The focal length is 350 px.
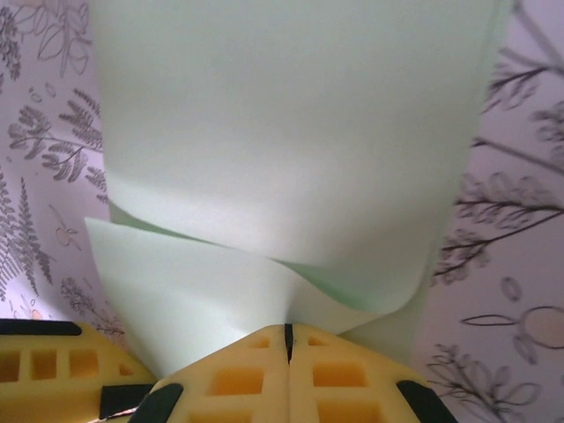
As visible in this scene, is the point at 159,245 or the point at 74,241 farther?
the point at 74,241

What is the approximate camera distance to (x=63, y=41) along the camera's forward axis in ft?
0.348

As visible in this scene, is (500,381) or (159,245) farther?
(159,245)

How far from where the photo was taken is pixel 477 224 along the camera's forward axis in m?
0.065

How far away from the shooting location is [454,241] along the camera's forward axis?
6.8 centimetres

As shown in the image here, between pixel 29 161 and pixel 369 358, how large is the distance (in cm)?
14.5

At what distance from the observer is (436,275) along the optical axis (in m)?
0.071

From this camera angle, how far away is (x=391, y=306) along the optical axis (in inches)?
3.06

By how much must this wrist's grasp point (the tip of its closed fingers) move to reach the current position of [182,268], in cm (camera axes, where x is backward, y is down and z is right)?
(-1.3, -1.8, -3.3)

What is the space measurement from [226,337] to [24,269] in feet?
0.411

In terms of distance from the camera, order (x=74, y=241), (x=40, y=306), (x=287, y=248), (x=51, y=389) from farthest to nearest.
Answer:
1. (x=40, y=306)
2. (x=74, y=241)
3. (x=51, y=389)
4. (x=287, y=248)

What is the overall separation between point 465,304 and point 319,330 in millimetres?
35

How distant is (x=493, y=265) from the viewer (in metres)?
0.065

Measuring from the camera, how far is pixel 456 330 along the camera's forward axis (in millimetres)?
72

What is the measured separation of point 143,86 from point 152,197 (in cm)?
3.2

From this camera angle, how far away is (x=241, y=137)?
0.083 metres

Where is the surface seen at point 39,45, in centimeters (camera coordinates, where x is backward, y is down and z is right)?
(-11.2, -5.5, -8.1)

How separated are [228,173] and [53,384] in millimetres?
92

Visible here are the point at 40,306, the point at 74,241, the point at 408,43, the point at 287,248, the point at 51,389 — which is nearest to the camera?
the point at 408,43

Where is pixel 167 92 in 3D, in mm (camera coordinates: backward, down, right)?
(-91, -31, -31)

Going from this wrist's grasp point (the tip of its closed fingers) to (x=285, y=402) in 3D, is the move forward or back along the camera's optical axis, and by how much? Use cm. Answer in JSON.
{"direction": "back", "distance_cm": 3.6}

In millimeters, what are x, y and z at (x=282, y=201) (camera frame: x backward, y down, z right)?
(-83, -2, -1)

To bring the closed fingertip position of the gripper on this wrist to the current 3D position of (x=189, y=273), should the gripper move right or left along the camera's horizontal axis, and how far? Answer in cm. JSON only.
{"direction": "left", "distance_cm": 3.0}

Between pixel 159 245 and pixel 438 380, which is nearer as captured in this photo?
pixel 438 380

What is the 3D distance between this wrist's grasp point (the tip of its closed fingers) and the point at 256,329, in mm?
11

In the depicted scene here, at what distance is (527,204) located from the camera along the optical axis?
60 millimetres

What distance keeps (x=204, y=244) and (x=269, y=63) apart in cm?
5.2
